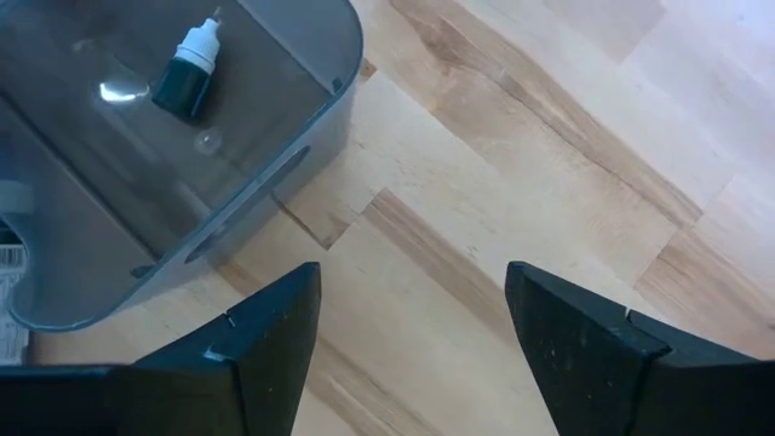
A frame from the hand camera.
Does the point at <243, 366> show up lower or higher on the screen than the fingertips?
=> Lower.
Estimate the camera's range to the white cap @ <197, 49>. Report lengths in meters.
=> 0.186 m.
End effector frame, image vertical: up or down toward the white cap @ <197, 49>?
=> Up.
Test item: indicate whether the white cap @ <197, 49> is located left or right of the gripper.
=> Left.
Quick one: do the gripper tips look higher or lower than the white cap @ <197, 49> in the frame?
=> Lower.
